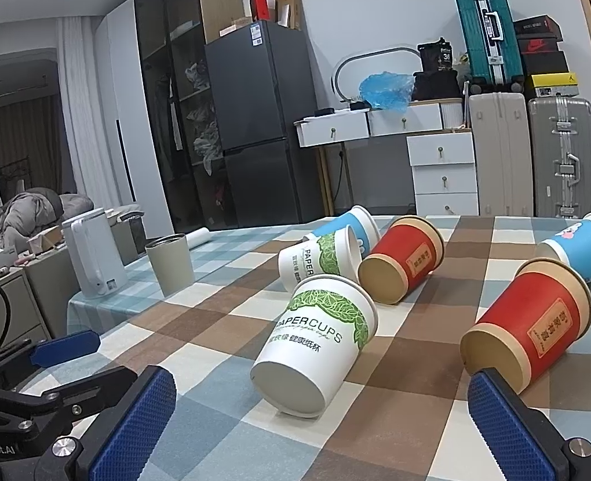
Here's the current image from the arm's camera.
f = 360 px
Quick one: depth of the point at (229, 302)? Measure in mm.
Close to 450 mm.
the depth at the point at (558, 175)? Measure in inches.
It's 58.4 in away.
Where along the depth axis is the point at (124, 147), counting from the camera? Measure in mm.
3797 mm or so.
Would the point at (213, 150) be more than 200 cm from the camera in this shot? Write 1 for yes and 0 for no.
1
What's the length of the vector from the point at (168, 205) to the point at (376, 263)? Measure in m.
Looks like 3.828 m.
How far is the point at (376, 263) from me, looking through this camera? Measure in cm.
It's about 34.9 cm away.
